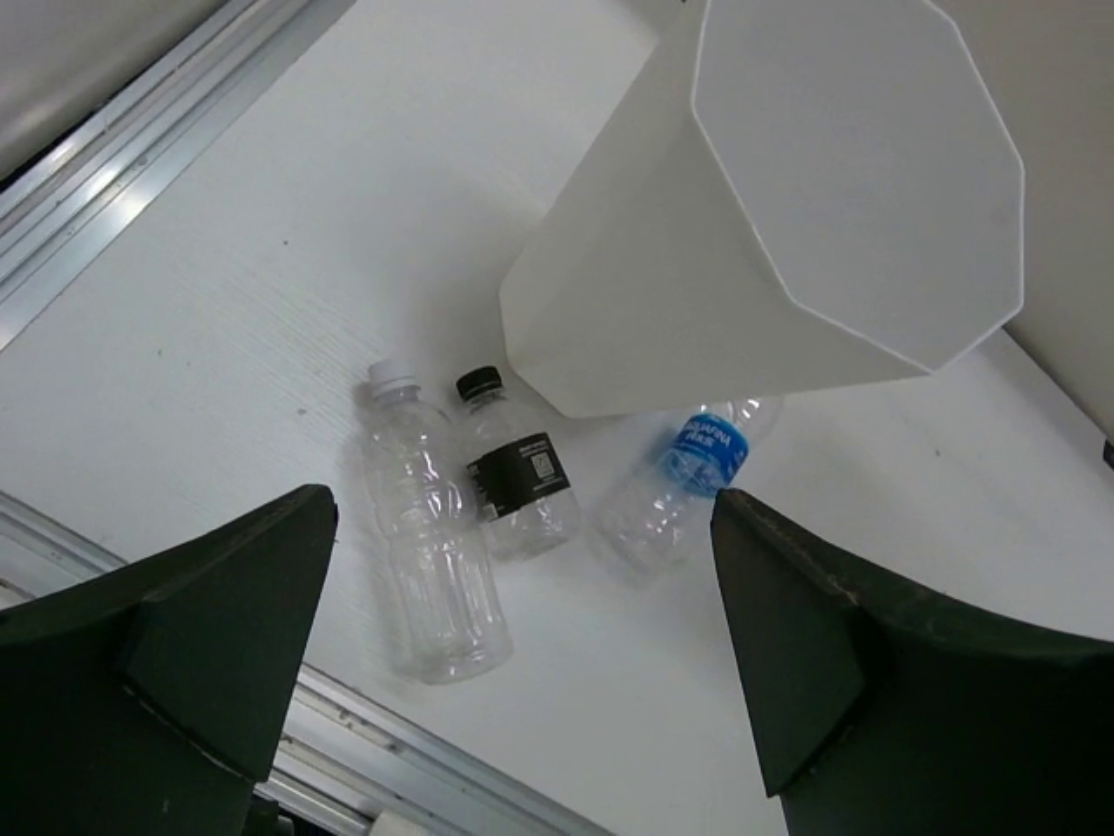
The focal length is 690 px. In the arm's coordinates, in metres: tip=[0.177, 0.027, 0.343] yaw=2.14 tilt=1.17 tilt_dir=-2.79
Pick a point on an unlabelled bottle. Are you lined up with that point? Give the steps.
Unlabelled bottle: pixel (420, 486)
Spot straight below the gripper: (300, 554)
Error right in the picture ≈ 0.060 m
Error up in the picture ≈ 0.041 m
Picture right, in the arm's axes = (cos(yaw), sin(yaw)) = (cos(2.14), sin(2.14)) = (-0.539, 0.842)
Picture up, in the arm's axes = (-sin(yaw), cos(yaw)) = (-0.842, -0.539)
Move = error right × picture right + error up × picture up = 0.060 × (-0.539, 0.842) + 0.041 × (-0.842, -0.539) = (-0.067, 0.028) m
New position = tip + move = (0.177, 0.027) + (-0.067, 0.028) = (0.110, 0.055) m
Length of the move = √((-0.067)² + 0.028²) = 0.073 m
Lined up (within 0.02 m)? 0.073 ≥ 0.02, so no
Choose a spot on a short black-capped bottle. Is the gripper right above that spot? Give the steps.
Short black-capped bottle: pixel (528, 504)
Spot straight below the gripper: (300, 554)
Error right in the picture ≈ 0.132 m
Error up in the picture ≈ 0.034 m
Picture right, in the arm's axes = (cos(yaw), sin(yaw)) = (cos(2.14), sin(2.14)) = (-0.539, 0.842)
Picture up, in the arm's axes = (-sin(yaw), cos(yaw)) = (-0.842, -0.539)
Move = error right × picture right + error up × picture up = 0.132 × (-0.539, 0.842) + 0.034 × (-0.842, -0.539) = (-0.100, 0.093) m
New position = tip + move = (0.177, 0.027) + (-0.100, 0.093) = (0.077, 0.120) m
Length of the move = √((-0.100)² + 0.093²) = 0.137 m
Lined up (within 0.02 m)? 0.137 ≥ 0.02, so no
